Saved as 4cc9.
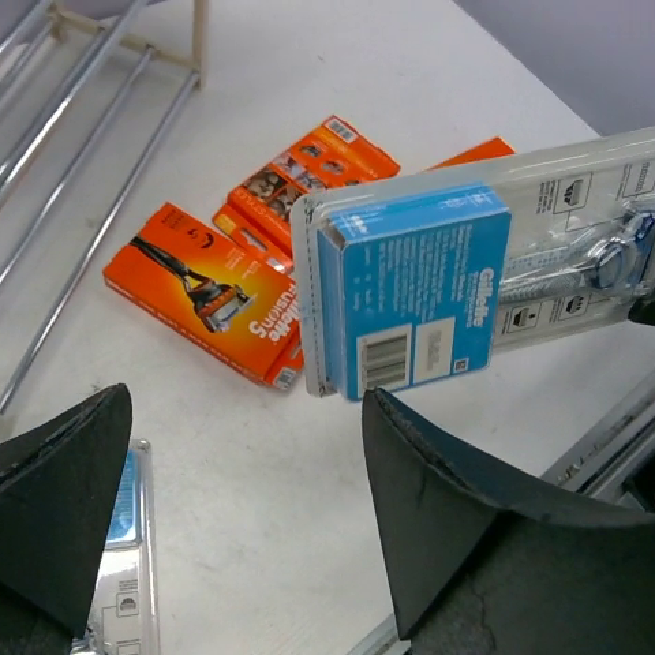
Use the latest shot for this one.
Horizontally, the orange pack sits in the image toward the left.
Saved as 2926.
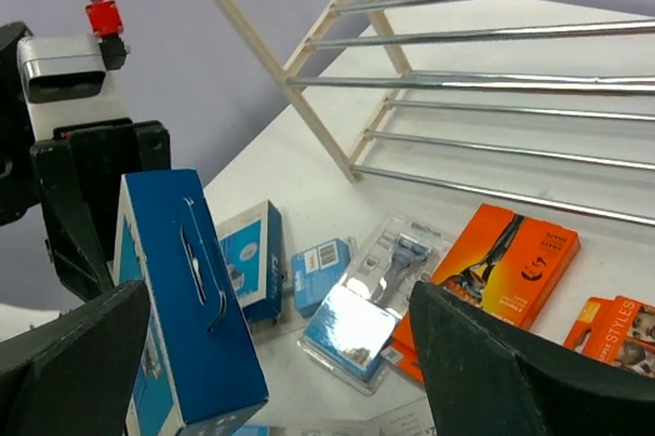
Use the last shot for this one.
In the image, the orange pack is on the right.
